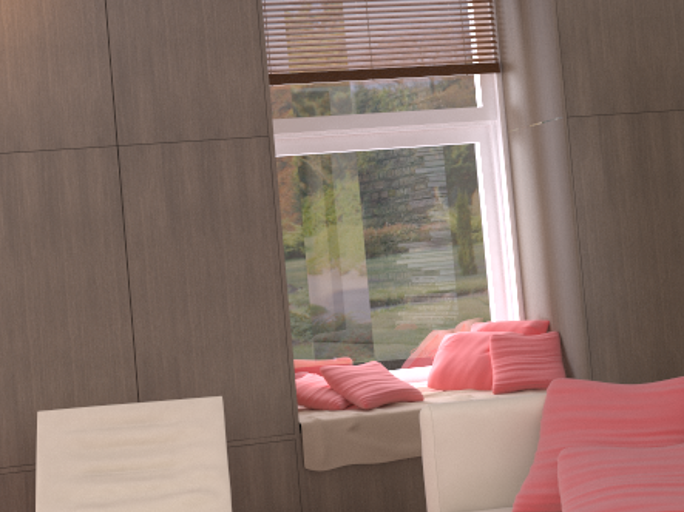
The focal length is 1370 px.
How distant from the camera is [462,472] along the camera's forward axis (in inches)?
170

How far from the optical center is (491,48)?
7.04 m

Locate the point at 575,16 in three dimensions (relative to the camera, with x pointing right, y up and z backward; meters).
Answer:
(1.09, 1.13, -6.54)

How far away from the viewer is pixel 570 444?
4.14m

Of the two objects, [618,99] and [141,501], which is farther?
[618,99]

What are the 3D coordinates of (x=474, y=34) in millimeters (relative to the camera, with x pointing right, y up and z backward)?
(678, 1139, -7084)

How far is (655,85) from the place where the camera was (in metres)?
6.66

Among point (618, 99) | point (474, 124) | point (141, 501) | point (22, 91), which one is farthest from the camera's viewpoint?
point (474, 124)

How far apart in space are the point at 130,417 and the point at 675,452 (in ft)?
6.75

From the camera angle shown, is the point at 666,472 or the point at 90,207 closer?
the point at 666,472

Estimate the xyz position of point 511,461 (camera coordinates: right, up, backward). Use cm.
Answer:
(52, -64, -433)

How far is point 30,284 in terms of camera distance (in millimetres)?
5704

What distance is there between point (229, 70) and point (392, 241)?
1449mm

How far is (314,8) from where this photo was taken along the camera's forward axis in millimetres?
6743

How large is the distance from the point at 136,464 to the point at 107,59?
184 centimetres

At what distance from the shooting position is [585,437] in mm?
4135

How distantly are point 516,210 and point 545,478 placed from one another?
3.11 m

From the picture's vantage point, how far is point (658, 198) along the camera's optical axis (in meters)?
6.65

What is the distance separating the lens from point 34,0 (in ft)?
18.8

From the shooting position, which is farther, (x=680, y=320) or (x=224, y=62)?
(x=680, y=320)

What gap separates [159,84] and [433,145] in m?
1.73

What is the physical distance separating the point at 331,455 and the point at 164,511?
4.42 ft

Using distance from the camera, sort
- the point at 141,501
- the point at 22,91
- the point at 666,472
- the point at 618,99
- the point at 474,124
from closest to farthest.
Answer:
the point at 666,472 < the point at 141,501 < the point at 22,91 < the point at 618,99 < the point at 474,124
